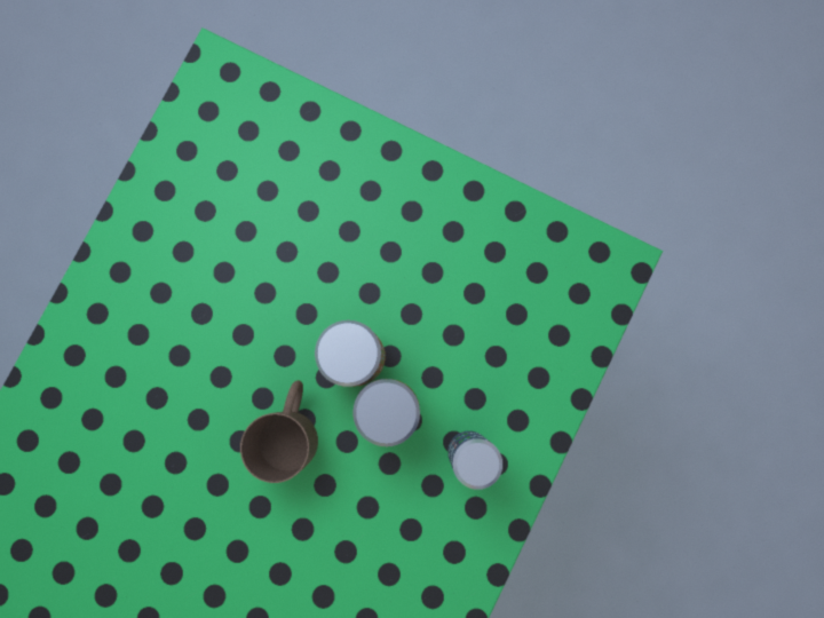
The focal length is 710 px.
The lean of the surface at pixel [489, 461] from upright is 90 deg.
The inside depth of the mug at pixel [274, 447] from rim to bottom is 8cm.
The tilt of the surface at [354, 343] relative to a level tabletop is 0 deg.
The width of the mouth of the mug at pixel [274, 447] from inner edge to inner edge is 7cm.
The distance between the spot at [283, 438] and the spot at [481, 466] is 27cm.
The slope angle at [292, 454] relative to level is 0 deg.
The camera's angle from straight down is 6 deg.
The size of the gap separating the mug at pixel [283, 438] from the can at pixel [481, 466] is 16cm.
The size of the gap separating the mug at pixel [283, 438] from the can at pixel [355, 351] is 3cm.
